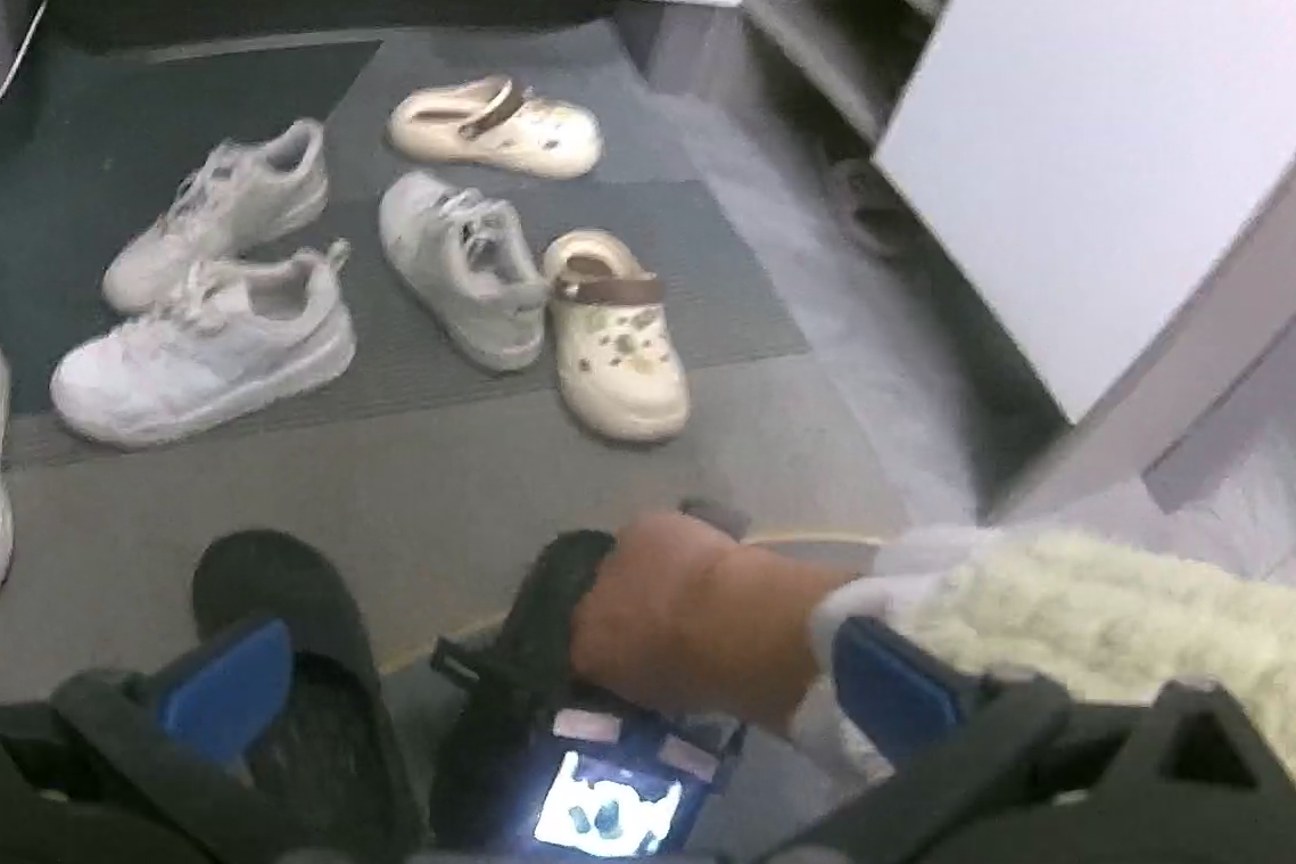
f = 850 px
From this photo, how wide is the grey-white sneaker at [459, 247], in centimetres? 11.9 cm
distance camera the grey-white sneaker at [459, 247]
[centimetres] 76.9 cm
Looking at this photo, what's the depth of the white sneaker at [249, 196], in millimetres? 779 mm
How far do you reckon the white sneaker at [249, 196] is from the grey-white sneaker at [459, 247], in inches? 8.9 in
